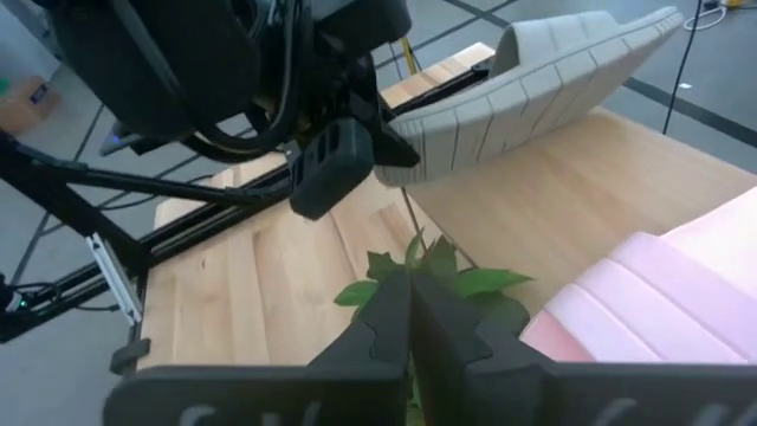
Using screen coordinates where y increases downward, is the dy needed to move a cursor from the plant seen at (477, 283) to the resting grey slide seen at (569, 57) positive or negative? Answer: Negative.
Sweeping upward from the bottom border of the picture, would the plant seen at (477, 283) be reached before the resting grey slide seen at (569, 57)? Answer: Yes.
